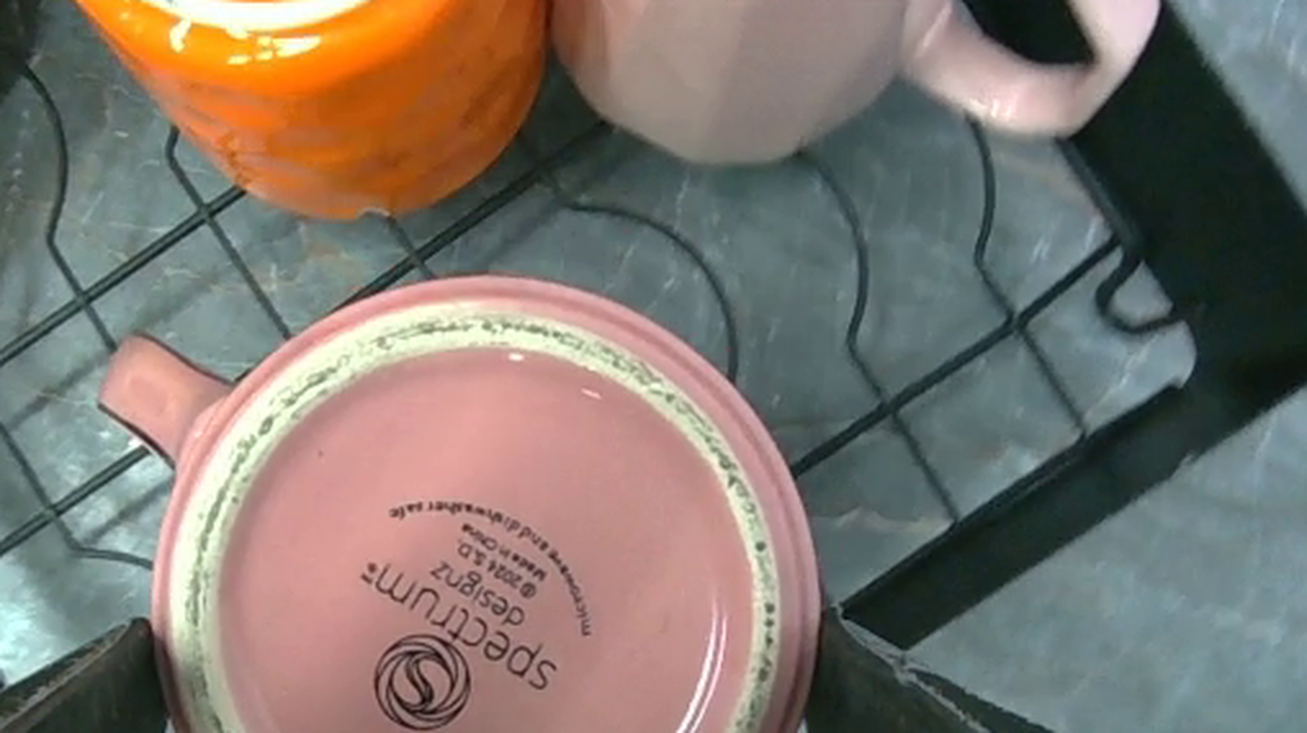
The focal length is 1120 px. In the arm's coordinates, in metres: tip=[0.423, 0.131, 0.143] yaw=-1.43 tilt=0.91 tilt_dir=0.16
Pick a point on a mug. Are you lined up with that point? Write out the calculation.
Mug: at (487, 574)
Going straight down, the gripper lands at: (481, 645)
Error right in the picture ≈ 0.001 m
Error up in the picture ≈ 0.010 m
Picture right, in the arm's axes = (cos(yaw), sin(yaw)) = (cos(-1.43), sin(-1.43)) = (0.140, -0.990)
Picture up, in the arm's axes = (-sin(yaw), cos(yaw)) = (0.990, 0.140)
Move = error right * picture right + error up * picture up = 0.001 * (0.140, -0.990) + 0.010 * (0.990, 0.140) = (0.010, 0.000) m
Target = tip + move = (0.423, 0.131) + (0.010, 0.000) = (0.433, 0.131) m
Distance to move = sqrt(0.010^2 + 0.000^2) = 0.010 m
Lined up (within 0.02 m)? 0.010 < 0.02, so yes
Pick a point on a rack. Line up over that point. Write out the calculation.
Rack: at (1200, 271)
Going straight down, the gripper lands at: (481, 645)
Error right in the picture ≈ 0.152 m
Error up in the picture ≈ 0.073 m
Picture right, in the arm's axes = (cos(yaw), sin(yaw)) = (cos(-1.43), sin(-1.43)) = (0.140, -0.990)
Picture up, in the arm's axes = (-sin(yaw), cos(yaw)) = (0.990, 0.140)
Move = error right * picture right + error up * picture up = 0.152 * (0.140, -0.990) + 0.073 * (0.990, 0.140) = (0.094, -0.140) m
Target = tip + move = (0.423, 0.131) + (0.094, -0.140) = (0.517, -0.009) m
Distance to move = sqrt(0.094^2 + (-0.140)^2) = 0.169 m
Lined up before moving (within 0.02 m)? 0.169 >= 0.02, so no
